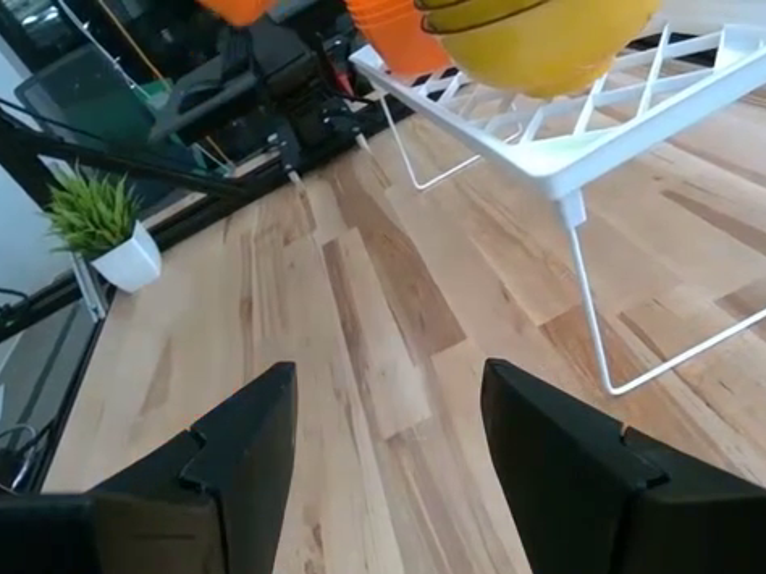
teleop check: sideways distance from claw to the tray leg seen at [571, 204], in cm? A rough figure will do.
8 centimeters right
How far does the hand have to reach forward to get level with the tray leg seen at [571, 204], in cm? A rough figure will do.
12 centimeters
